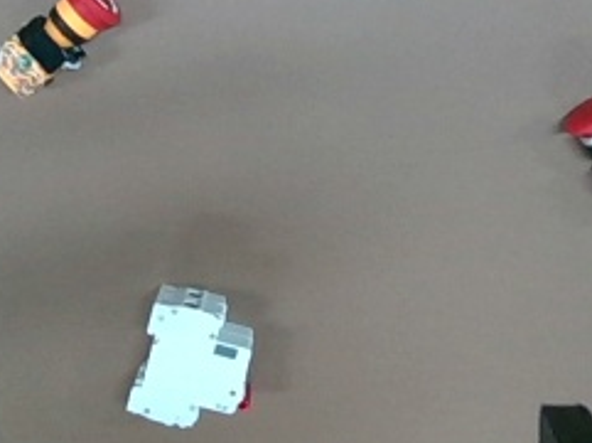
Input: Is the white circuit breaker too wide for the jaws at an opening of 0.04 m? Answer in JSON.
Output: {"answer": true}
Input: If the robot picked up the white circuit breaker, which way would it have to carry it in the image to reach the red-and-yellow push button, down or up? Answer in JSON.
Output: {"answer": "up"}
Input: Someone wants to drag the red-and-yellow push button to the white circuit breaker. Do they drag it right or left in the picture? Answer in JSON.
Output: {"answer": "right"}
